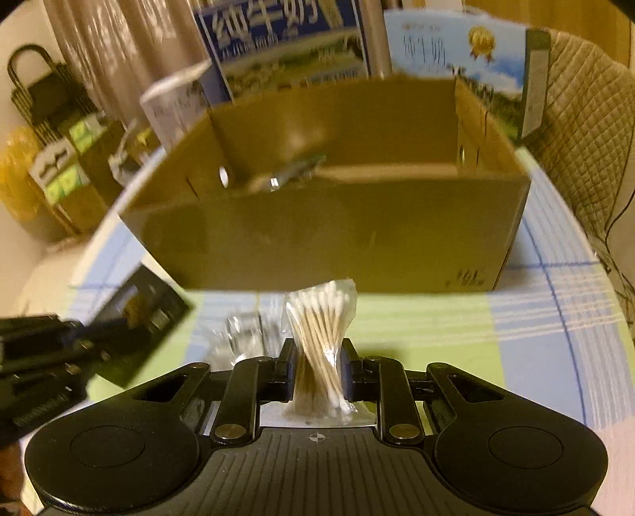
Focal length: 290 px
Operator: Is point (339,140) farther from the camera than point (95,448)? (yes/no)
Robot: Yes
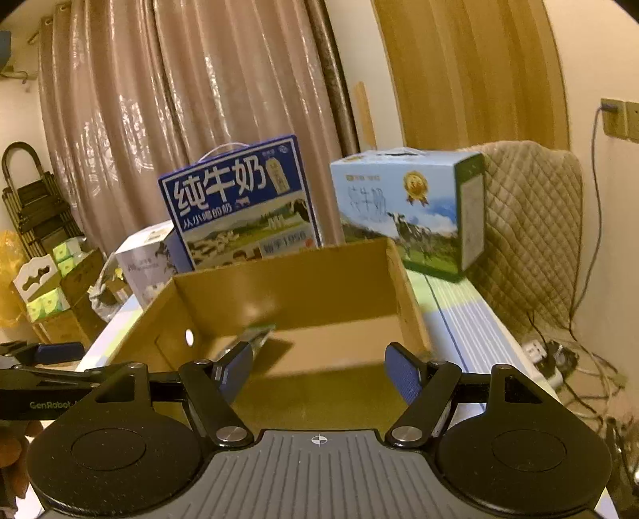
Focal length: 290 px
Operator: Is point (522,292) farther from the camera than point (192,102)? (yes/no)
Robot: No
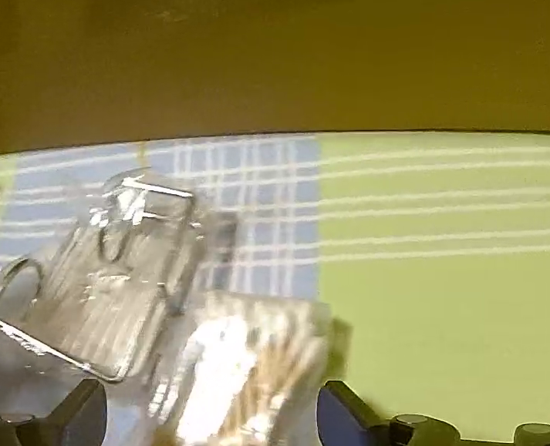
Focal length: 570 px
Operator: Is point (488,312) farther from the camera than point (451,123)? (yes/no)
Robot: No
